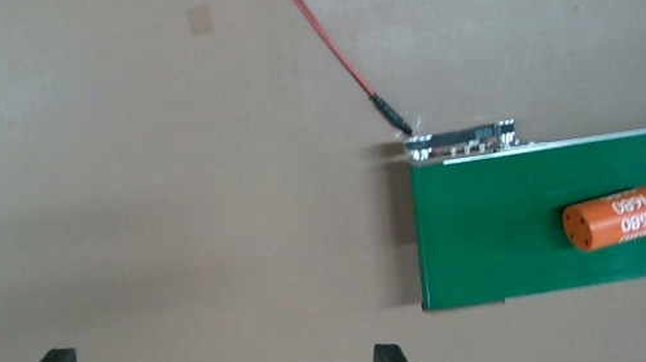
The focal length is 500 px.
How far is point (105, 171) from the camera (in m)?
0.551
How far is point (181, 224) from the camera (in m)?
0.561
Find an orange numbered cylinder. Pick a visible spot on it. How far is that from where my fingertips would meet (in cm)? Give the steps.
Where the fingertips would meet: pixel (228, 358), depth: about 16.4 cm
Orange numbered cylinder: pixel (620, 217), depth: about 46.6 cm
Ahead = object depth - fingertip depth = 46.6 - 16.4 = 30.2 cm
Right of the fingertips: about 34.8 cm
Down from the fingertips: about -1.6 cm
Distance = sqrt(ahead^2 + right^2 + down^2) = sqrt(30.2^2 + 34.8^2 + (-1.6)^2) = 46.1 cm
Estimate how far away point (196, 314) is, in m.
0.575
